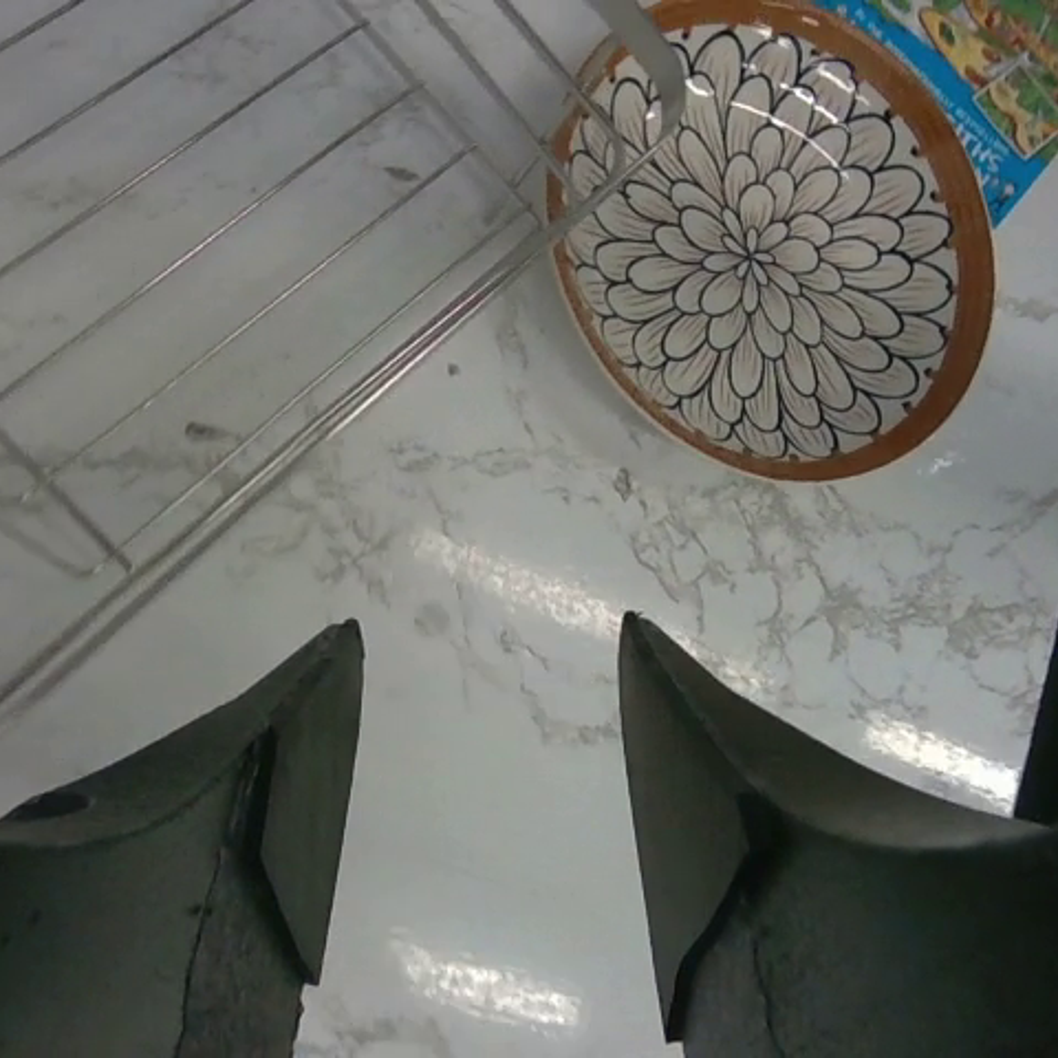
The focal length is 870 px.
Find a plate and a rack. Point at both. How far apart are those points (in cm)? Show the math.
Plate: pixel (781, 287), depth ≈ 37.4 cm
Rack: pixel (71, 402), depth ≈ 29.6 cm
Difference in the image plane ≈ 27.7 cm
Depth difference = 37.4 - 29.6 = 7.8 cm
Total distance = sqrt(difference in the image plane^2 + depth difference^2) = sqrt(27.7^2 + 7.8^2) = 28.8 cm
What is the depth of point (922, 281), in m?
0.378
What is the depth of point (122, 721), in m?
0.290
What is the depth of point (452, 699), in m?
0.322
